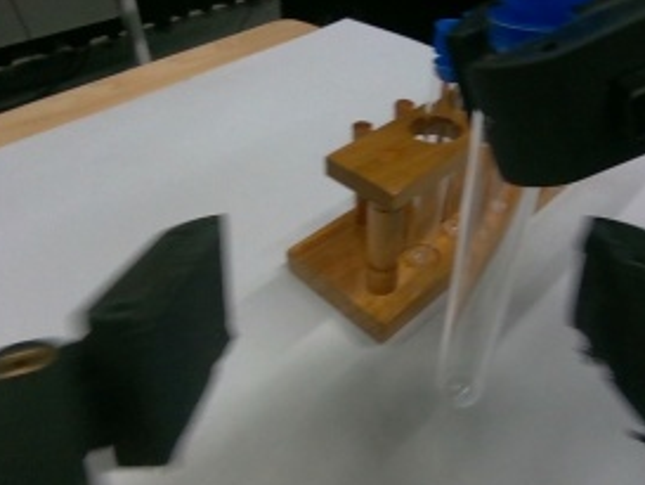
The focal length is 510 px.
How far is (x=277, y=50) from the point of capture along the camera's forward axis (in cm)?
48.9

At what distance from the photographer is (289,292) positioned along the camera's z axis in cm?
26.2

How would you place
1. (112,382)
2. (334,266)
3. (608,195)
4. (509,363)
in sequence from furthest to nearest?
1. (608,195)
2. (334,266)
3. (509,363)
4. (112,382)

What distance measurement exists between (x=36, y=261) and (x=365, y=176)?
7.85 inches

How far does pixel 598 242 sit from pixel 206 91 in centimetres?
39.6

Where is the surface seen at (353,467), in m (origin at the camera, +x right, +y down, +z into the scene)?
(0.012, 0.085, 0.195)

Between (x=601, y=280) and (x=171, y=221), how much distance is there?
0.262 metres

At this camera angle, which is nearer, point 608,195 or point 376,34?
point 608,195

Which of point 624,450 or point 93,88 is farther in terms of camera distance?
point 93,88

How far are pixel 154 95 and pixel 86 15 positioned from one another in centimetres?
145.9

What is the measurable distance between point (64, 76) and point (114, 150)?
1797mm

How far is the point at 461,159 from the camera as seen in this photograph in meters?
0.203

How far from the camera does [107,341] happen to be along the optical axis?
0.230 feet

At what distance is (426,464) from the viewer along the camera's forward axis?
19.3 centimetres

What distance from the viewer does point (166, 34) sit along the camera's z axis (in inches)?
86.43

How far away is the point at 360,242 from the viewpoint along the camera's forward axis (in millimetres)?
263

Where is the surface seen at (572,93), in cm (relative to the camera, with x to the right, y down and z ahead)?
(3.7, -2.2, 7.2)

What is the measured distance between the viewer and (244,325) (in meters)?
0.247

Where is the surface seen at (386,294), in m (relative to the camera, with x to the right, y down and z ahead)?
(0.030, 0.024, 0.237)

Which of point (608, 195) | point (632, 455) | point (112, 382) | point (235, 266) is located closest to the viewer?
point (112, 382)

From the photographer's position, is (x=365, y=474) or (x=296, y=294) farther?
(x=296, y=294)

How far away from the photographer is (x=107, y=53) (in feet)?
6.669

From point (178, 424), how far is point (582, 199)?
29.5 centimetres
